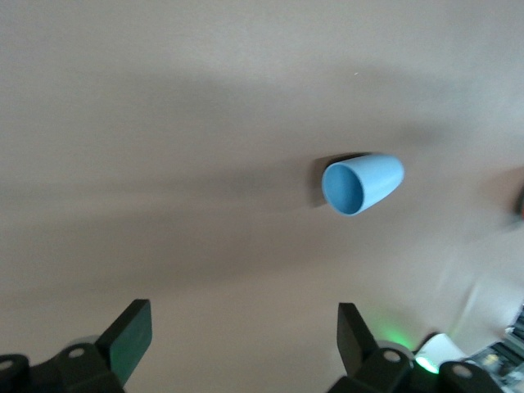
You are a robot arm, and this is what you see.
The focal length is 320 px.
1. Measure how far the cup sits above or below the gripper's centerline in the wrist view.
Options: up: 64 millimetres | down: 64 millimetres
up: 64 millimetres
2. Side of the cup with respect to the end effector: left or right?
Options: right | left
right
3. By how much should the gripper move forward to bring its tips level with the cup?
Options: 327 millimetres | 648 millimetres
327 millimetres
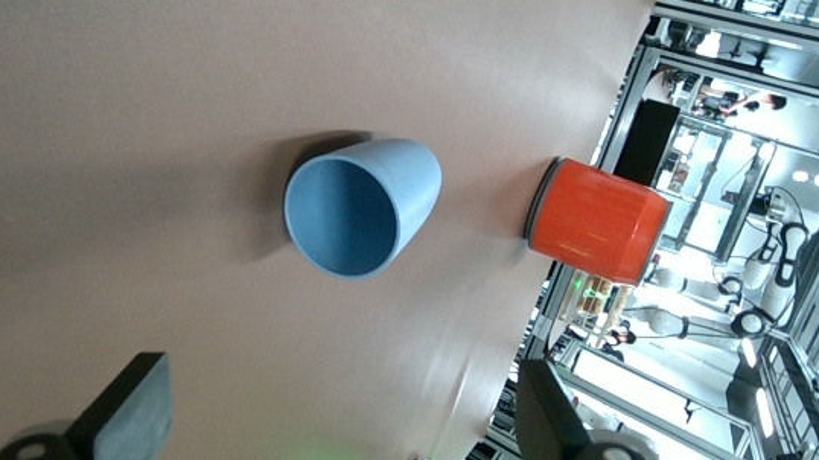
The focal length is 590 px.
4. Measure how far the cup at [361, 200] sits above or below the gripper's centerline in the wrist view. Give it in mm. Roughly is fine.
up: 18 millimetres
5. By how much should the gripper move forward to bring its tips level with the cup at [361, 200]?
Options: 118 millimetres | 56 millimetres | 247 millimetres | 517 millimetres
247 millimetres
